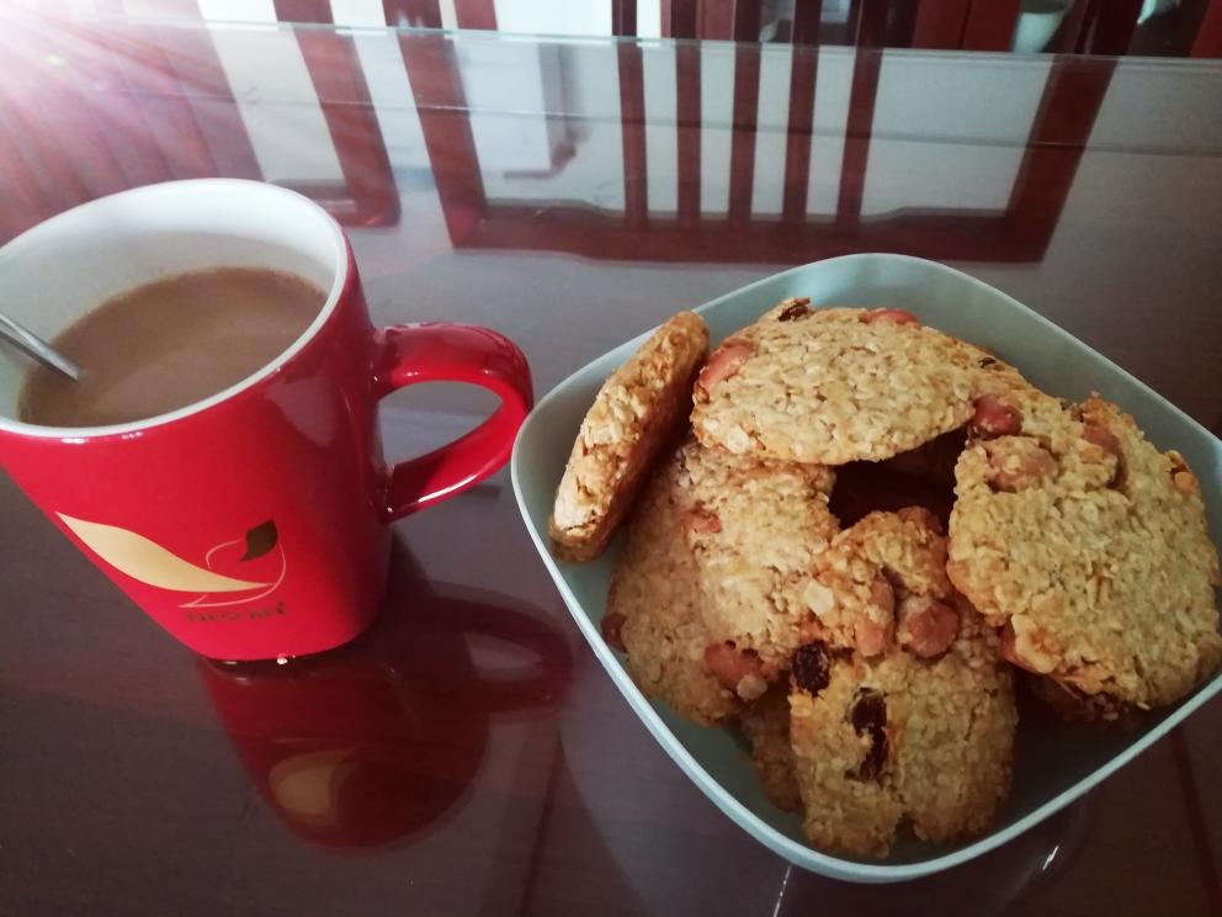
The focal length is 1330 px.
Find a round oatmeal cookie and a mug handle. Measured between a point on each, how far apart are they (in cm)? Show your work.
Round oatmeal cookie: at (838, 385), depth ≈ 30.2 cm
Mug handle: at (452, 366), depth ≈ 30.9 cm
Offset across the image ≈ 8.9 cm
Depth offset = 30.9 - 30.2 = 0.7 cm
Straight-line distance = sqrt(offset across the image^2 + depth offset^2) = sqrt(8.9^2 + 0.7^2) = 8.9 cm
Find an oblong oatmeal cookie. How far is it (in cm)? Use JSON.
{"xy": [898, 695], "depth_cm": 28.5}
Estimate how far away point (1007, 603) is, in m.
0.277
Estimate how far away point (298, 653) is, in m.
0.347
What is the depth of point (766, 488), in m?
0.310
